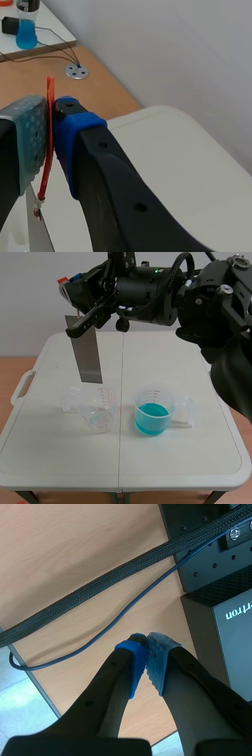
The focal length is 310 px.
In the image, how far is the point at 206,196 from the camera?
489mm

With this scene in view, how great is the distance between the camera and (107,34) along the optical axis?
939 mm

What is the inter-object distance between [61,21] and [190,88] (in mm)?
610

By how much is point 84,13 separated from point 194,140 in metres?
0.64

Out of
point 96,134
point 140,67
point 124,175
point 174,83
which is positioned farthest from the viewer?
point 140,67

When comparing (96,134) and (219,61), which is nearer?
(96,134)

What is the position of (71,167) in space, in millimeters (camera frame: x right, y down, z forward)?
(-19, 14, 106)

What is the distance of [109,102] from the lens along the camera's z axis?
2.928ft

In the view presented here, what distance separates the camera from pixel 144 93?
0.90m

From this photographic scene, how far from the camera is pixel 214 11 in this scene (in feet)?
2.11

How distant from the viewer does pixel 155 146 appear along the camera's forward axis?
0.53 m

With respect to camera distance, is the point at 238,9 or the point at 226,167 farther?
the point at 238,9

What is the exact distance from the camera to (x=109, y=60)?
0.97m

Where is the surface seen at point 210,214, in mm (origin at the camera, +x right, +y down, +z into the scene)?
(118, 124, 471)

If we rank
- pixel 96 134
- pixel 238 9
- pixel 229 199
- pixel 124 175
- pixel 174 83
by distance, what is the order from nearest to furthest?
pixel 124 175
pixel 96 134
pixel 229 199
pixel 238 9
pixel 174 83

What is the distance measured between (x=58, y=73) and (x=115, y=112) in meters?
0.21

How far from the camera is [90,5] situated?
3.137 ft

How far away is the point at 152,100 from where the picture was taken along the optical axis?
881 mm

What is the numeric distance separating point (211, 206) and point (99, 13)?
2.228 feet

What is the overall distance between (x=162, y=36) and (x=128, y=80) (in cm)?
19.9

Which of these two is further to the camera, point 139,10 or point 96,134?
point 139,10

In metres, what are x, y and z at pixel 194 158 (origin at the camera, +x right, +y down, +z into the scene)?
(0.110, 0.051, 0.532)

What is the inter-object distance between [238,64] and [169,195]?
32.4cm
